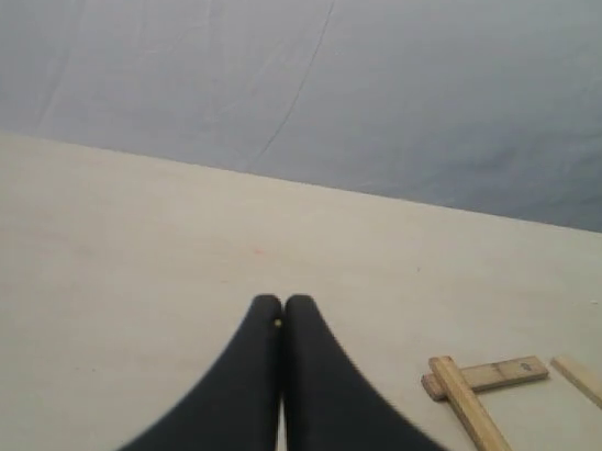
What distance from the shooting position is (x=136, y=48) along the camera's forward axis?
627 mm

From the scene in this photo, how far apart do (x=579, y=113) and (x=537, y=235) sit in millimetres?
182

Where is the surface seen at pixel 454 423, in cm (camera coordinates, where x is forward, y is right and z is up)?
(39.0, 10.5, -13.5)

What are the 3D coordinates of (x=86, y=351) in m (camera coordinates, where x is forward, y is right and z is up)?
(0.380, -0.150, -0.088)

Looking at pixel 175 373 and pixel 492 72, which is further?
pixel 492 72

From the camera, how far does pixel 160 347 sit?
0.40 metres

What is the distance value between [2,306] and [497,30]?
604 millimetres

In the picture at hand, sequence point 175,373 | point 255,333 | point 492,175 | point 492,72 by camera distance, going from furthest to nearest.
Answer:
point 492,175 → point 492,72 → point 175,373 → point 255,333

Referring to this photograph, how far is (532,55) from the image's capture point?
677mm

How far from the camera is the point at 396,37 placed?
0.65m

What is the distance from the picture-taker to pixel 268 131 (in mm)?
692

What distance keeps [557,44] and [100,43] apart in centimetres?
55.5

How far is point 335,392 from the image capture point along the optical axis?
8.1 centimetres

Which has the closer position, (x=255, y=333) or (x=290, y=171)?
(x=255, y=333)

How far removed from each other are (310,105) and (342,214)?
5.98 inches

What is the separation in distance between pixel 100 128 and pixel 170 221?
20.7cm

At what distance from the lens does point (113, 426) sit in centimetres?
33.5

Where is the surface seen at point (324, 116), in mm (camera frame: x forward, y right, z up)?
(690, 31, 140)

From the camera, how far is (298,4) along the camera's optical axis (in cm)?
62.1

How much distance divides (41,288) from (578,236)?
1.996 ft

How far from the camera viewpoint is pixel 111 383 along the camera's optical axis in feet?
1.19

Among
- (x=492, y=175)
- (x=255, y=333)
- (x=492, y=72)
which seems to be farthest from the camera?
(x=492, y=175)

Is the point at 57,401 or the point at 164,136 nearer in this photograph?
the point at 57,401
